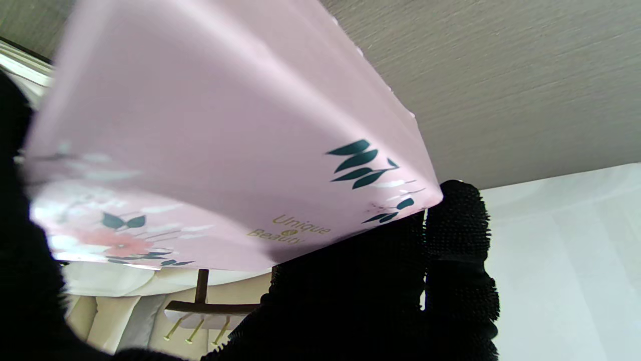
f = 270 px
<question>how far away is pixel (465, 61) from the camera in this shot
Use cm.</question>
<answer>About 18.8 centimeters</answer>
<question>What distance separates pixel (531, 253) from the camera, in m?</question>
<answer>About 0.369 meters</answer>
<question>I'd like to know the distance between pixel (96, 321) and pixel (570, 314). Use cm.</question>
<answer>About 89.2 centimeters</answer>
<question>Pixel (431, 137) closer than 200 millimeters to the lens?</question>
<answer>Nope</answer>
